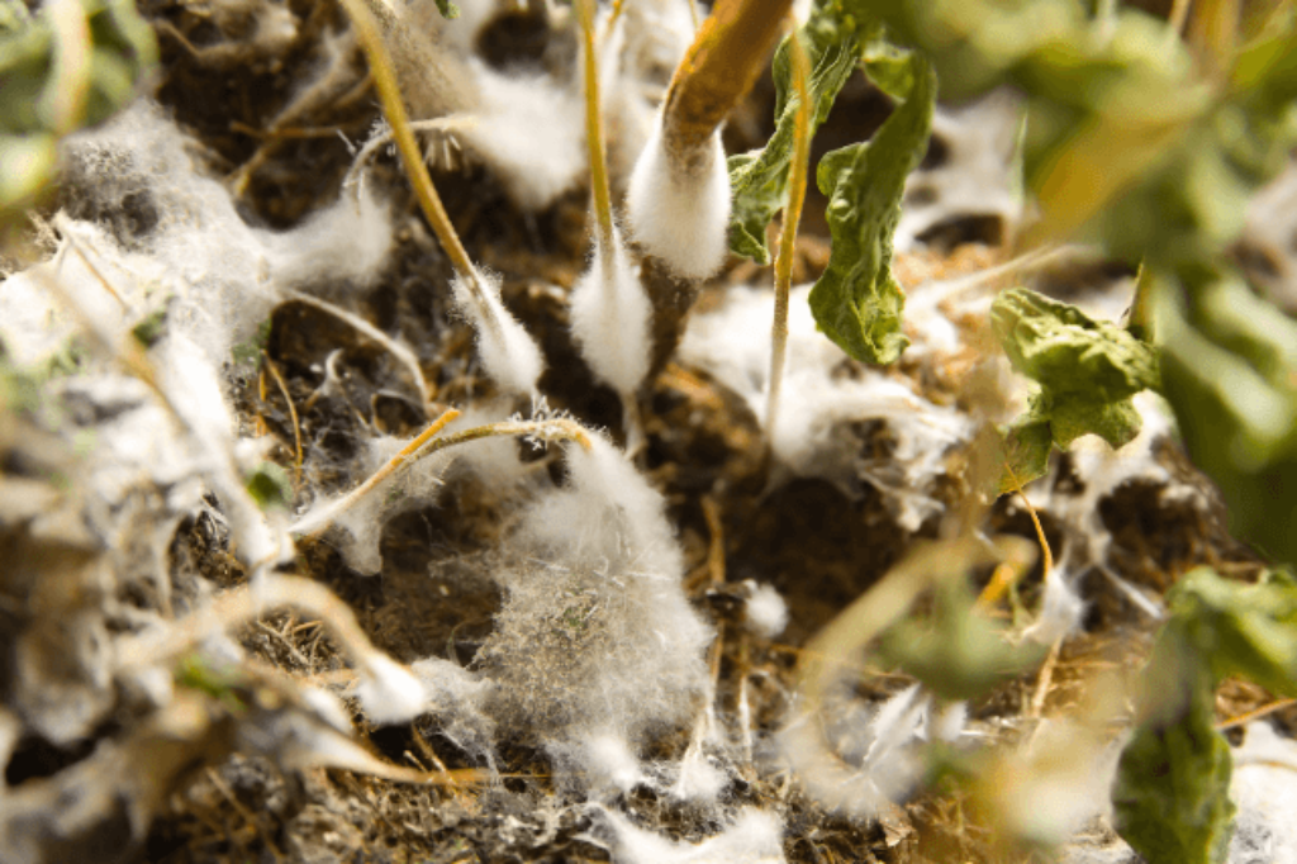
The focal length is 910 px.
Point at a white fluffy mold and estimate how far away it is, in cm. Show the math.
Location: (595, 616)
Endpoints: (593, 774), (598, 437)
Apparent size = √((598 − 593)² + (774 − 437)²) = 337 px
Physical size ≈ 3.3 cm
Distance = focal length × physical size / apparent size = 910 × 3.3 / 337 = 8.9 cm
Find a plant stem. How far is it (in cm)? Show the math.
Location: (789, 226)
Endpoints: (769, 440), (797, 32)
Apparent size = √((797 − 769)² + (440 − 32)²) = 409 px
Physical size ≈ 3.5 cm
Distance = focal length × physical size / apparent size = 910 × 3.5 / 409 = 7.8 cm
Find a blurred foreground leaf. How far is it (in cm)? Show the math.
Location: (956, 648)
Endpoints: (884, 635), (1037, 663)
Apparent size = √((1037 − 884)² + (663 − 635)²) = 156 px
Physical size ≈ 1.1 cm
Distance = focal length × physical size / apparent size = 910 × 1.1 / 156 = 6.4 cm
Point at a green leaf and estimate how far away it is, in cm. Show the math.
Location: (870, 224)
Endpoints: (847, 352), (904, 58)
Apparent size = √((904 − 847)² + (352 − 58)²) = 299 px
Physical size ≈ 2.5 cm
Distance = focal length × physical size / apparent size = 910 × 2.5 / 299 = 7.6 cm
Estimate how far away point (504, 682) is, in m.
0.083
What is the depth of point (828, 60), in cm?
8.0
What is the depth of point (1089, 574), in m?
0.105
